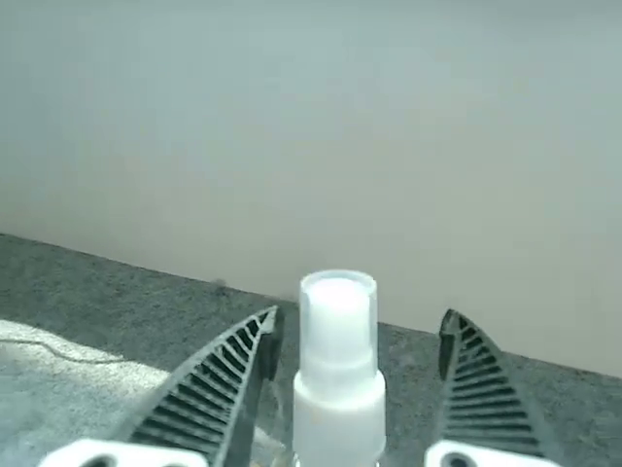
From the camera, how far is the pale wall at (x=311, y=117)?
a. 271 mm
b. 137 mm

a.

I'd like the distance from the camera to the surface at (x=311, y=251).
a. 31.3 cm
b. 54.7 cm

a.

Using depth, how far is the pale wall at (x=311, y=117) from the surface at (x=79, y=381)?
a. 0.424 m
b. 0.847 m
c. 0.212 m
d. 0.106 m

c.

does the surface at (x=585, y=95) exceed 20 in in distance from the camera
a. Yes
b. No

b.

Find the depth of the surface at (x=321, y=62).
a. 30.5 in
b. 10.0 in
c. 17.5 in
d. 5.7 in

b.

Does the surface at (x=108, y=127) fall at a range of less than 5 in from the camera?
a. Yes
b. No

b.

